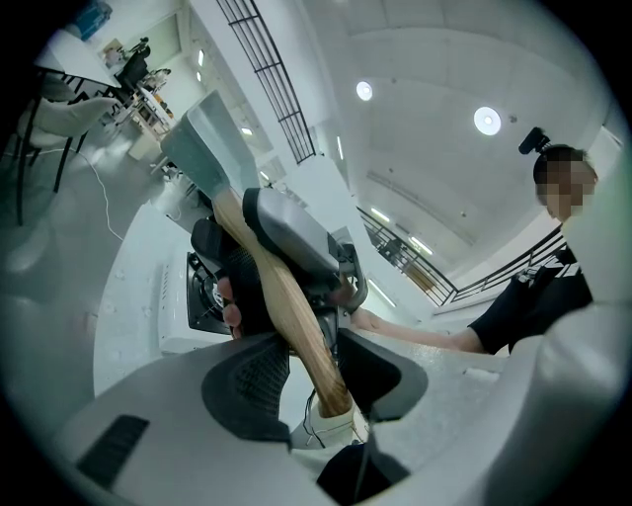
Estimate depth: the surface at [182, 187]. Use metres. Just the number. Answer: 2.386
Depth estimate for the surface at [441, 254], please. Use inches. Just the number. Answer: 224.2
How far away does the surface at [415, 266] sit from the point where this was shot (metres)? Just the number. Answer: 3.915
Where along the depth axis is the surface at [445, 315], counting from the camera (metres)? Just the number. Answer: 2.518
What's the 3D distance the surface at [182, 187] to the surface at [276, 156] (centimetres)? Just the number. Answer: 285.6
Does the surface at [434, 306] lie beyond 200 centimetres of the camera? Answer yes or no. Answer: yes
